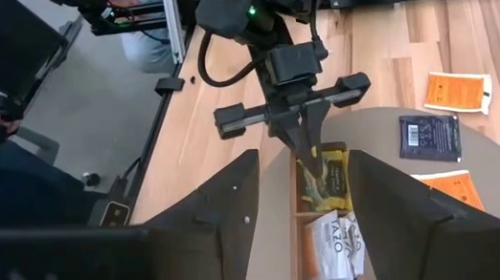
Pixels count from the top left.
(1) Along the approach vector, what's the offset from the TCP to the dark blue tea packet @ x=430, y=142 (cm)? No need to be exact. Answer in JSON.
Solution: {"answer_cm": 28}
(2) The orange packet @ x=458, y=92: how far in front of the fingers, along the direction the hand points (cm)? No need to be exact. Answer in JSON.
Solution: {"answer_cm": 33}
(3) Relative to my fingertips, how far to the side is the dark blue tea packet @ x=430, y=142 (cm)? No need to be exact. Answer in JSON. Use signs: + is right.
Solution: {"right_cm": 19}
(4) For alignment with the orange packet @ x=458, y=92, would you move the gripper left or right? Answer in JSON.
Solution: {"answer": "right"}
